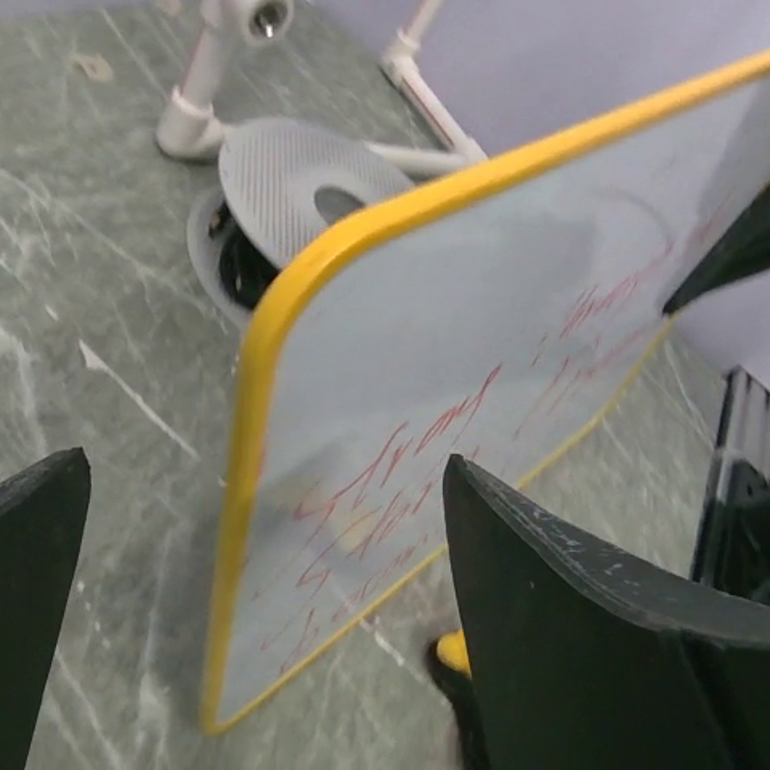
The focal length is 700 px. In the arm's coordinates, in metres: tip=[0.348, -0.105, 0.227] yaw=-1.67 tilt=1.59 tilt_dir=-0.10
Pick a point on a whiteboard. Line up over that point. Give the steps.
Whiteboard: pixel (459, 324)
Where the gripper would land: (243, 500)
Offset right in the image ≈ 0.046 m
Offset up in the image ≈ 0.050 m
Image right, in the arm's axes = (cos(yaw), sin(yaw)) = (cos(-1.67), sin(-1.67)) = (-0.099, -0.995)
Image up, in the arm's axes = (-sin(yaw), cos(yaw)) = (0.995, -0.099)
Move = offset right × image right + offset up × image up = 0.046 × (-0.099, -0.995) + 0.050 × (0.995, -0.099) = (0.045, -0.051) m
Goal = tip + move = (0.348, -0.105) + (0.045, -0.051) = (0.393, -0.156) m
Distance to move = √(0.045² + (-0.051)²) = 0.068 m
Lined up to begin with (within 0.02 m)? 0.068 ≥ 0.02, so no
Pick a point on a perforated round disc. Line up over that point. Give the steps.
Perforated round disc: pixel (303, 175)
Where the gripper would land: (243, 500)
Offset right in the image ≈ 0.074 m
Offset up in the image ≈ 0.358 m
Image right, in the arm's axes = (cos(yaw), sin(yaw)) = (cos(-1.67), sin(-1.67)) = (-0.099, -0.995)
Image up, in the arm's axes = (-sin(yaw), cos(yaw)) = (0.995, -0.099)
Move = offset right × image right + offset up × image up = 0.074 × (-0.099, -0.995) + 0.358 × (0.995, -0.099) = (0.349, -0.109) m
Goal = tip + move = (0.348, -0.105) + (0.349, -0.109) = (0.697, -0.214) m
Distance to move = √(0.349² + (-0.109)²) = 0.366 m
Lined up to begin with (within 0.02 m)? 0.366 ≥ 0.02, so no
